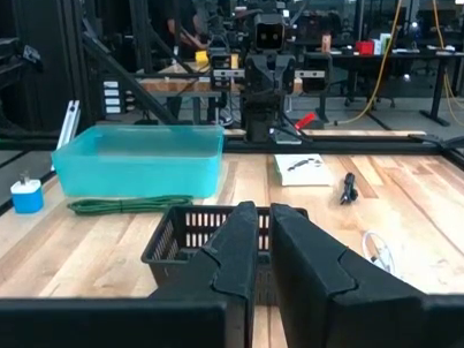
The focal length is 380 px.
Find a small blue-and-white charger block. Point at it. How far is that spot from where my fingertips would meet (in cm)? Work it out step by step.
Where the fingertips would meet: at (270, 221), depth ~ 10.9 cm
Small blue-and-white charger block: at (27, 196), depth ~ 51.5 cm
Forward = object depth - fingertip depth = 51.5 - 10.9 = 40.6 cm
Right of the fingertips ~ -29.7 cm
Down from the fingertips ~ 3.6 cm
Distance = sqrt(forward**2 + right**2 + down**2) = sqrt(40.6**2 + (-29.7)**2 + 3.6**2) = 50.4 cm
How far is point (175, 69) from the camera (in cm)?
204.0
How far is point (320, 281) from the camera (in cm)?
6.5
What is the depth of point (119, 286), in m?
0.374
